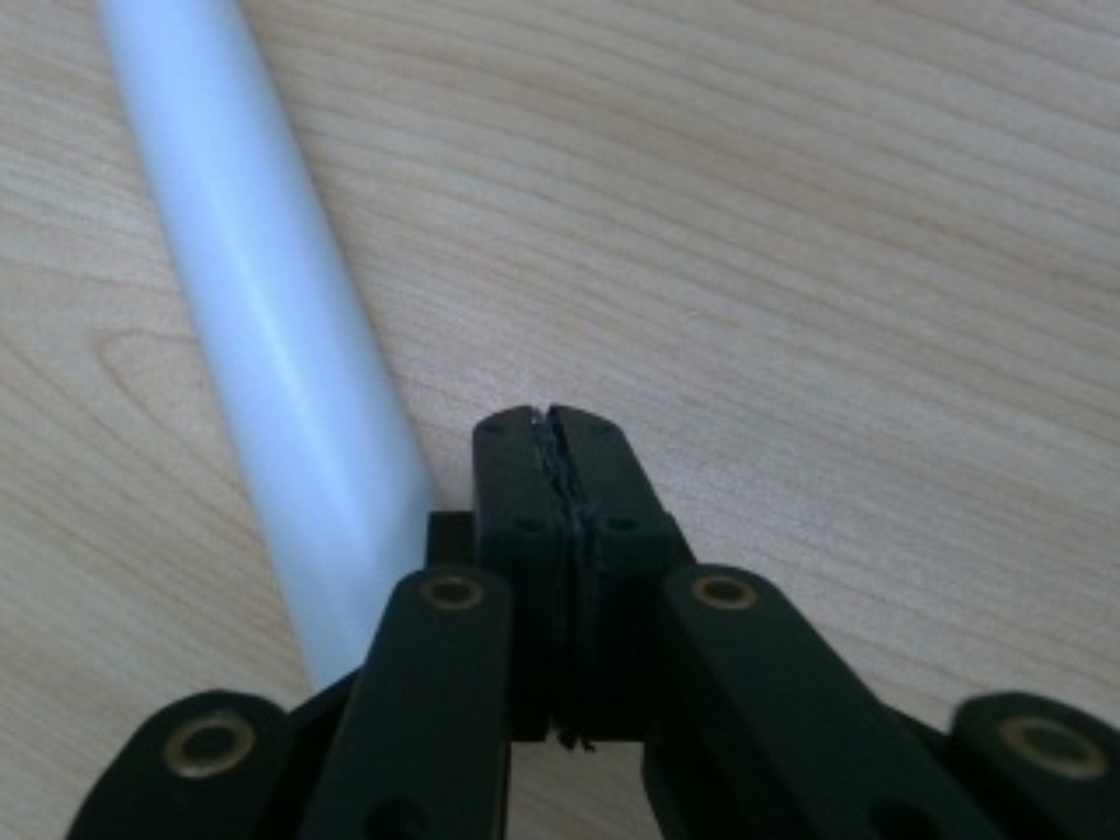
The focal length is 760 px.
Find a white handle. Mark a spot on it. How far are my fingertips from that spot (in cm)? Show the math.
Where the fingertips would meet: pixel (534, 478), depth ≈ 11.2 cm
White handle: pixel (271, 341), depth ≈ 11.6 cm
Ahead = object depth - fingertip depth = 11.6 - 11.2 = 0.4 cm
Right of the fingertips ≈ -4.0 cm
Down from the fingertips ≈ -2.1 cm
Straight-line distance = √(ahead² + right² + down²) = √(0.4² + (-4.0)² + (-2.1)²) = 4.5 cm
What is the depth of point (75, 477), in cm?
12.8
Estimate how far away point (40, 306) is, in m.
0.14
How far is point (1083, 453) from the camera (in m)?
0.12
